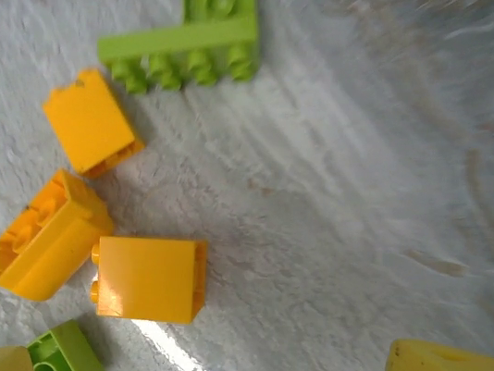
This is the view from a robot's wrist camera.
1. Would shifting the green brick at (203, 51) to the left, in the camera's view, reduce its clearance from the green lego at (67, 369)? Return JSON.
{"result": "yes"}
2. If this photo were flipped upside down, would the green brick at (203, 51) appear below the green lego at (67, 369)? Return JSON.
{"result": "yes"}
